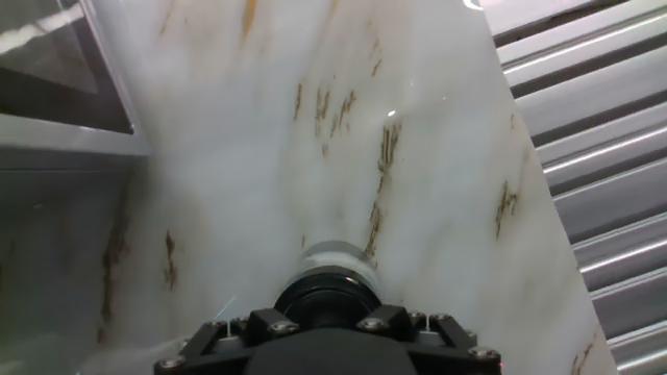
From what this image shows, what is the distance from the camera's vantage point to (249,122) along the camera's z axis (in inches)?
13.95

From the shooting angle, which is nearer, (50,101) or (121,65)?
(50,101)

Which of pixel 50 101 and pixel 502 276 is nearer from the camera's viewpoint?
pixel 50 101

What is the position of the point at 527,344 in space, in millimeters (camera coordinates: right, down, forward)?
(143, 121, 355)

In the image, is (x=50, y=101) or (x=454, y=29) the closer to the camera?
(x=50, y=101)

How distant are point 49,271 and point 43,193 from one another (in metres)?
0.085

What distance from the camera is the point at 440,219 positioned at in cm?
35.3

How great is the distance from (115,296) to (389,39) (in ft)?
0.934

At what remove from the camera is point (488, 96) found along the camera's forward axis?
0.348 metres

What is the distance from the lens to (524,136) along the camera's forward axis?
348 mm

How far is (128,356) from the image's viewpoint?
363mm

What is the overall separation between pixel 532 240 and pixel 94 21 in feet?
1.143

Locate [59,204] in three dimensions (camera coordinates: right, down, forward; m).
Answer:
(-0.211, 0.016, 0.360)

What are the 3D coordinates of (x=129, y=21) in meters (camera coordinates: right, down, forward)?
(-0.155, -0.121, 0.355)

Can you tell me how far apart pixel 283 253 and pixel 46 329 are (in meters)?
0.193

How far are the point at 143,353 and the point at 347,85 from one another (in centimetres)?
25.7

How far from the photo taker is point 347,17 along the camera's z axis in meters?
0.349

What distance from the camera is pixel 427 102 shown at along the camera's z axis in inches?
13.75

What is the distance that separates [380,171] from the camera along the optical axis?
0.353m

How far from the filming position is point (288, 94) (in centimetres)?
35.3

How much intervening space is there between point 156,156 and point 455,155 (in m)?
0.225
